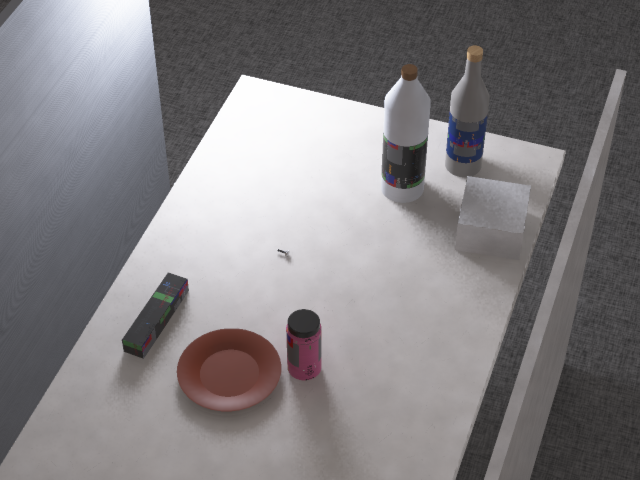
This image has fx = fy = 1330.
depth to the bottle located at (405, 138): 2.6 m.
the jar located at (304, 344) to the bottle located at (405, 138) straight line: 0.5 m.
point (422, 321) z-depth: 2.5 m.
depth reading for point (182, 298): 2.5 m.
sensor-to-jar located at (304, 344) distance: 2.3 m.
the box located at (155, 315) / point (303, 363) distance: 0.3 m.
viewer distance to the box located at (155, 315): 2.4 m.
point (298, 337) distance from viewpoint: 2.3 m.
